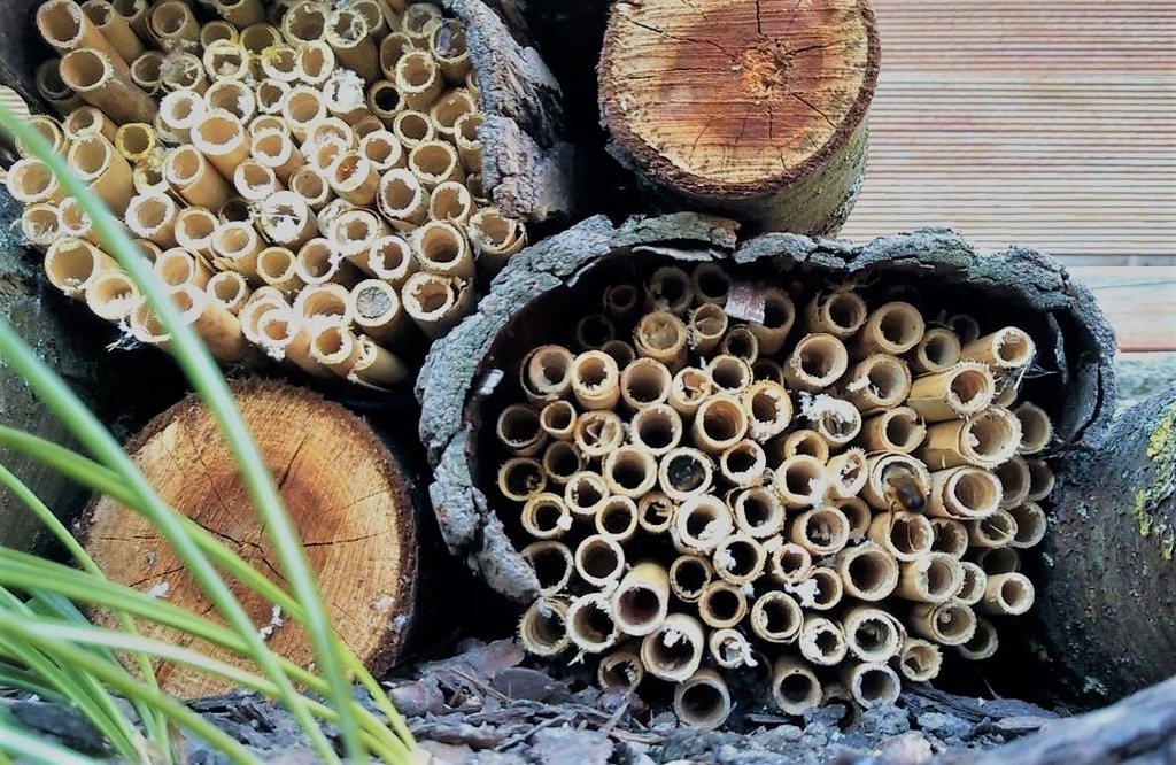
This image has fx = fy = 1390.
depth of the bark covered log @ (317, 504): 40.0 centimetres
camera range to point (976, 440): 39.9 centimetres
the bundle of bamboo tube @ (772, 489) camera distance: 39.8 centimetres
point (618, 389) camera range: 40.2 centimetres
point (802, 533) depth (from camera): 39.8 centimetres
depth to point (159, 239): 41.8 centimetres
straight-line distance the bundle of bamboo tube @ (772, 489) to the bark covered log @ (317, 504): 13.0 centimetres
